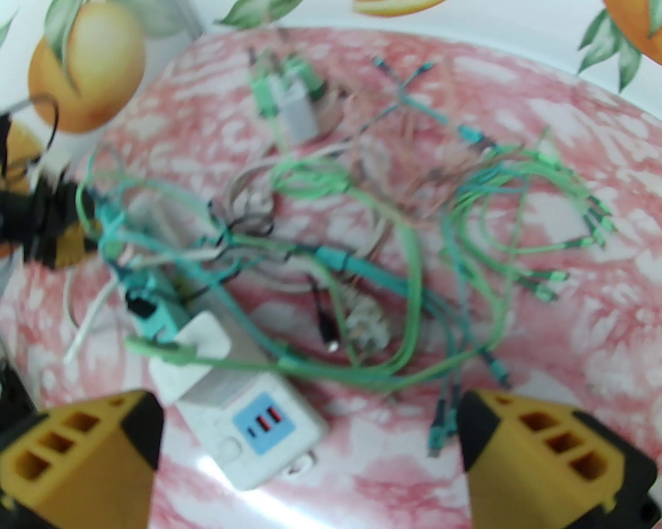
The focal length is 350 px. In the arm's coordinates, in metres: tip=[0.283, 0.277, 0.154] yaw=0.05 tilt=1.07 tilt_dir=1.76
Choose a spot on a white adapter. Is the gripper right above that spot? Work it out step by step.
White adapter: pixel (254, 423)
Going straight down, the gripper lands at: (369, 434)
Gap right in the picture ≈ -0.073 m
Gap up in the picture ≈ 0.009 m
Picture right, in the arm's axes = (cos(yaw), sin(yaw)) = (cos(0.05), sin(0.05)) = (0.999, 0.050)
Picture up, in the arm's axes = (-sin(yaw), cos(yaw)) = (-0.050, 0.999)
Move = gap right · picture right + gap up · picture up = -0.073 · (0.999, 0.050) + 0.009 · (-0.050, 0.999) = (-0.073, 0.005) m
Goal = tip + move = (0.283, 0.277) + (-0.073, 0.005) = (0.210, 0.282) m
Distance to move = √((-0.073)² + 0.005²) = 0.073 m
Lined up (within 0.02 m)? 0.073 ≥ 0.02, so no
